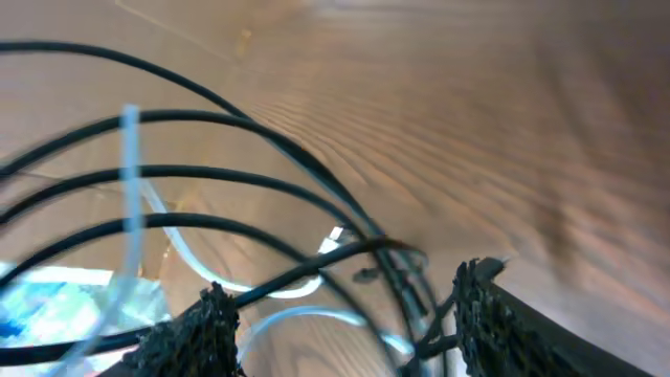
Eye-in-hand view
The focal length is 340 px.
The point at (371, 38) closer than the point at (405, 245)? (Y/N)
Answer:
N
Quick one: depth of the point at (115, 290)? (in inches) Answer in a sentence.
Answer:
From the viewpoint of this photo, the point at (115, 290) is 33.3 inches away.
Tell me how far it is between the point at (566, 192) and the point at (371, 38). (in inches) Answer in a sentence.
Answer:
Measured in 3D, the distance from the point at (566, 192) to the point at (371, 38) is 12.1 inches.
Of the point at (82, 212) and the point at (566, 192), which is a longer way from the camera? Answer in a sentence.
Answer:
Of the two, the point at (82, 212) and the point at (566, 192), the farther is the point at (82, 212).
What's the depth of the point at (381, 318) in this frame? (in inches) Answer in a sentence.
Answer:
From the viewpoint of this photo, the point at (381, 318) is 12.5 inches away.
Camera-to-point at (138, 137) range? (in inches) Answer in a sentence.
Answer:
In camera coordinates, the point at (138, 137) has a depth of 29.9 inches.
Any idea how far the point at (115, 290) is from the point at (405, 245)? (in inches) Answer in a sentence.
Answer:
A straight line from the point at (115, 290) to the point at (405, 245) would be 32.8 inches long.
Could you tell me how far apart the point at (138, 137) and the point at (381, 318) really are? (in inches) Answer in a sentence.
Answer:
Between the point at (138, 137) and the point at (381, 318), the distance is 27.3 inches.
